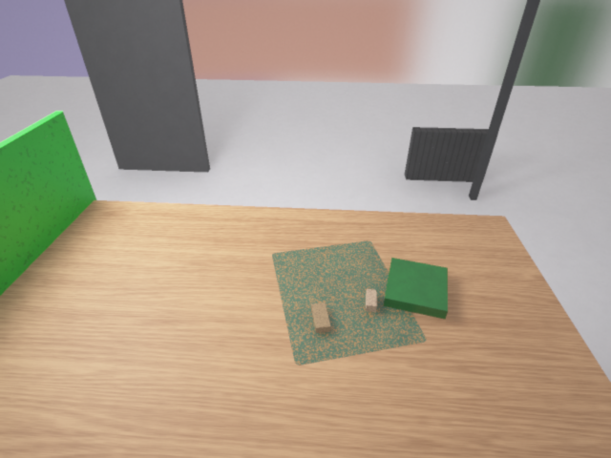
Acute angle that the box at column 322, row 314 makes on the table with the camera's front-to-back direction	8 deg
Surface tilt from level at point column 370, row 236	0 deg
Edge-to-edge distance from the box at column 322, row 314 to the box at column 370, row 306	3 in
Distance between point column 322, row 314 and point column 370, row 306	4 in
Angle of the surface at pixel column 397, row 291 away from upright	90 deg
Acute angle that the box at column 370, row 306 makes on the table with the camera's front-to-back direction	8 deg
